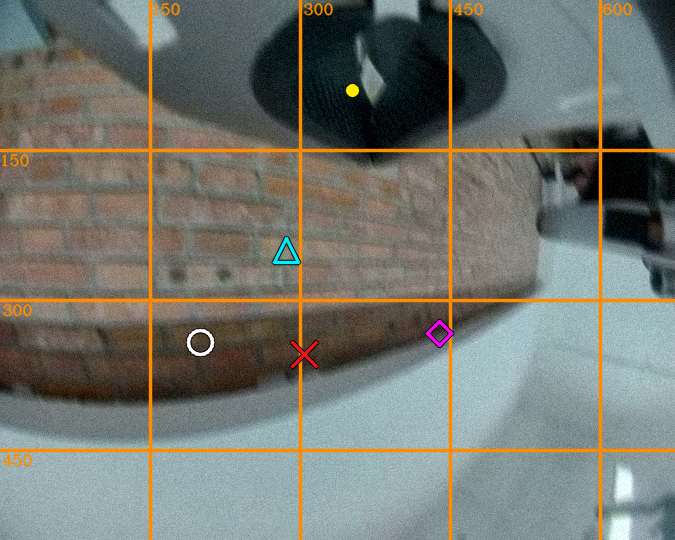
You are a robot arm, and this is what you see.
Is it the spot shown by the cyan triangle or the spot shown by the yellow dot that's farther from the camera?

The spot shown by the cyan triangle

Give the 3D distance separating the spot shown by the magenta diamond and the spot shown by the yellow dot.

860 mm

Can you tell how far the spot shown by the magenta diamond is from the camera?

757 mm

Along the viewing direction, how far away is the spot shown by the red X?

474 mm

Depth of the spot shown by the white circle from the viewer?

360 mm

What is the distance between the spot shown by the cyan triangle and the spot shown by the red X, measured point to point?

243 mm

